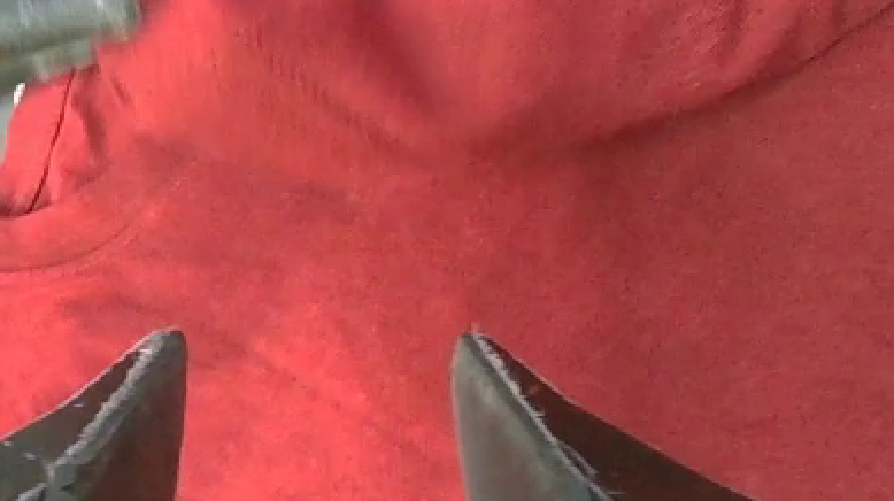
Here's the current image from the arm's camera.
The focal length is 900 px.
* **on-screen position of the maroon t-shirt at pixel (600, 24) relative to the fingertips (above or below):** above
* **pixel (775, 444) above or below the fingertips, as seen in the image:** below
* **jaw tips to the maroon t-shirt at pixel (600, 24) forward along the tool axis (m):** 0.045
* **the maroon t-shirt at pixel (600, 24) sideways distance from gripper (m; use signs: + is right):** +0.049
